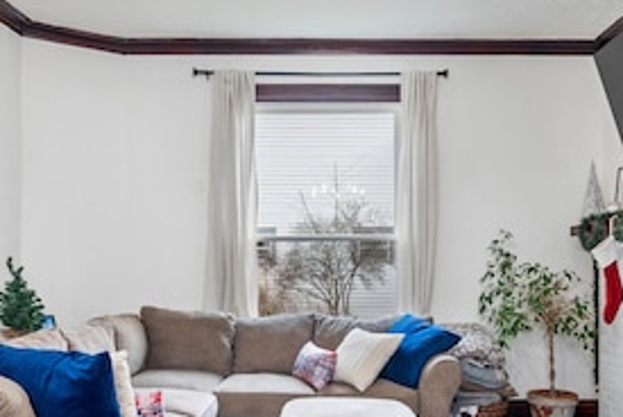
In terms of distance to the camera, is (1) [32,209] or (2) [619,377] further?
(1) [32,209]

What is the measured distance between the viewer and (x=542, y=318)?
504 centimetres

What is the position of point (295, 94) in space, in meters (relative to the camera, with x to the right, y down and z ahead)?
(-0.11, -0.81, 5.36)

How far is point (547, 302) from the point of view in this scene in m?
5.01

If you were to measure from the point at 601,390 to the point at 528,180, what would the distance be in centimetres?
154

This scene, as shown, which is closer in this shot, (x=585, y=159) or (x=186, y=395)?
(x=186, y=395)

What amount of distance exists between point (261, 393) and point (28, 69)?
2.81 meters

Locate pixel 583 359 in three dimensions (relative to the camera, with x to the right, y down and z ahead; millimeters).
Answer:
(1912, 1063, 5103)

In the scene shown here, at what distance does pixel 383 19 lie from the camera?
4854 mm

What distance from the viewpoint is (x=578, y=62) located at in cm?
532

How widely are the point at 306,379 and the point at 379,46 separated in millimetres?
2423

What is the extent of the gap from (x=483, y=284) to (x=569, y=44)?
1.81 meters

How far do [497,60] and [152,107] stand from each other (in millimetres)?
2487

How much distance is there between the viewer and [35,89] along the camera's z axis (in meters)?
5.21

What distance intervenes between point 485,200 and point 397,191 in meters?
0.63

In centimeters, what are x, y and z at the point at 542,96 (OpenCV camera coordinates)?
(166, -79, 532)

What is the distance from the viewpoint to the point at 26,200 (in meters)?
5.17

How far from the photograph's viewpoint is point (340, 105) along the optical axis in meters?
5.37

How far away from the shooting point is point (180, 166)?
5.31 meters

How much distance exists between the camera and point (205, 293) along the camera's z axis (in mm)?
5192

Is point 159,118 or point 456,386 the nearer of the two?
point 456,386
